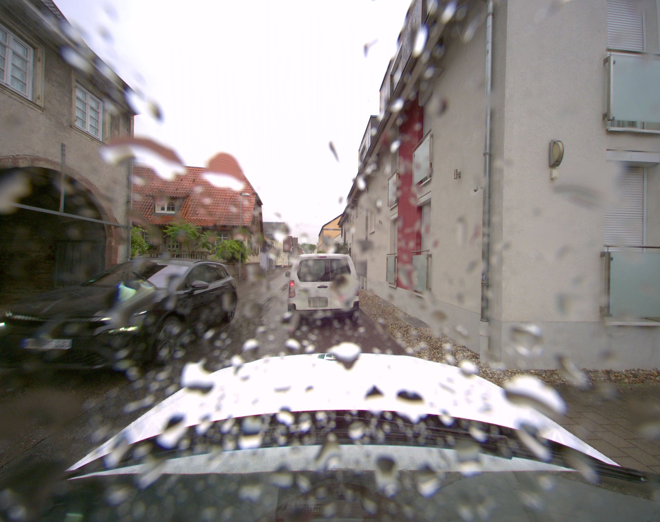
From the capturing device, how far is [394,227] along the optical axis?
939 centimetres

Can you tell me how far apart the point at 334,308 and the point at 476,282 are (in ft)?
9.94

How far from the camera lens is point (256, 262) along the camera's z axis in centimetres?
2484

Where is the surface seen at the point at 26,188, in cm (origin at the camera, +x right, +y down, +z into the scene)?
(-1009, -228, 809)

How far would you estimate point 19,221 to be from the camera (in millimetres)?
8109

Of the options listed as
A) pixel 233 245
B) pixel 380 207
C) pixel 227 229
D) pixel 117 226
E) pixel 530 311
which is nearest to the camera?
pixel 530 311

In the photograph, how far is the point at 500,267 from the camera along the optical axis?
370 cm

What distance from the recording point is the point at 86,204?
825 cm

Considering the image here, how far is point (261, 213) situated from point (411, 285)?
2266 centimetres

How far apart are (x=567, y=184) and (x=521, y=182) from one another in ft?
2.41

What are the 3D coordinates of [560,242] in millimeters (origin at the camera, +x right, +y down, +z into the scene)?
(3432, -256, 3751)

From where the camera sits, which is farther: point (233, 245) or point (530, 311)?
point (233, 245)

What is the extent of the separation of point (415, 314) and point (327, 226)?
48.7 m

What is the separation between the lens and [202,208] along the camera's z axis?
19561 mm

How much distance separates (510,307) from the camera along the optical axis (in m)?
3.67

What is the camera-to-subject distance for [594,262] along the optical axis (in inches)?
148

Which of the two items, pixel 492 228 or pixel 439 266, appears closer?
pixel 492 228

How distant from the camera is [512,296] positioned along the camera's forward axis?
368 cm

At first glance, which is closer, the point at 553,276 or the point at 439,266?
the point at 553,276

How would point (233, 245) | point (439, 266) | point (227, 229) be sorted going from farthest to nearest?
point (227, 229)
point (233, 245)
point (439, 266)

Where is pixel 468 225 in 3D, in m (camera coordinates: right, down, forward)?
(2.41, -0.60, 4.46)

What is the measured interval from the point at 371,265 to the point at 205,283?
8996 millimetres

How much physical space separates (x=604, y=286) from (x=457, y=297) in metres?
2.04
